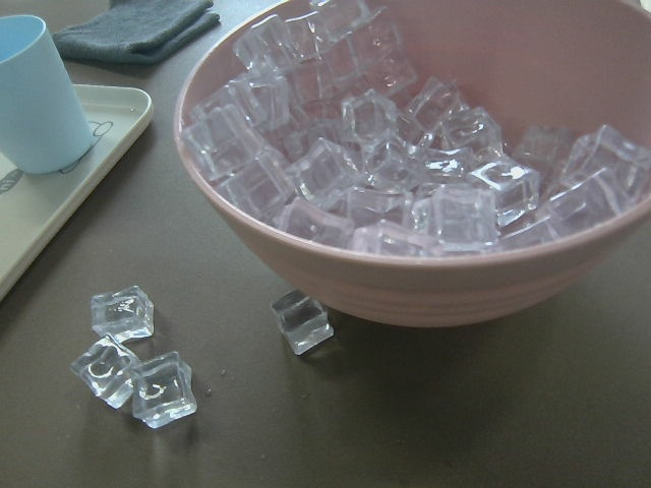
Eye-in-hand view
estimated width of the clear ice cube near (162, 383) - 2.4 centimetres
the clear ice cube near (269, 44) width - 2.2 centimetres
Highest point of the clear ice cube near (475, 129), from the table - 3.7 centimetres
